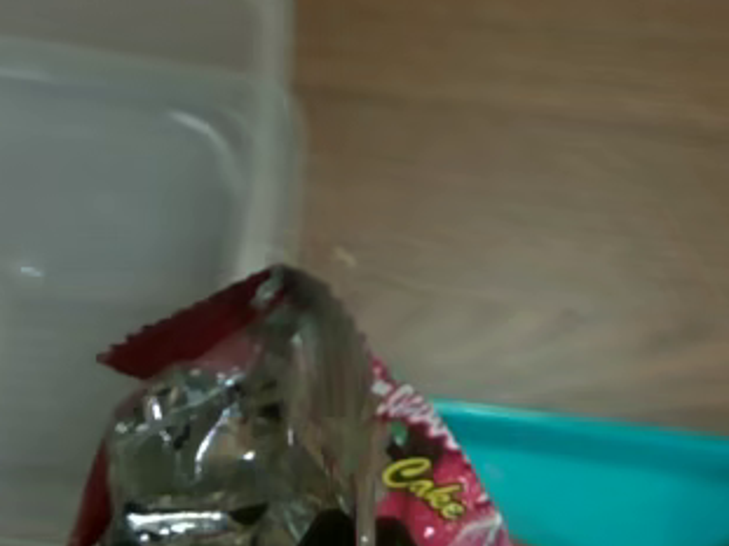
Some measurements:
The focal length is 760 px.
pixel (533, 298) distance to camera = 32 cm
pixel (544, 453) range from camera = 30 cm
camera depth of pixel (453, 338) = 31 cm
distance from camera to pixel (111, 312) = 30 cm
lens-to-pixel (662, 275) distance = 33 cm
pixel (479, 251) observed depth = 32 cm
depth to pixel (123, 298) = 31 cm
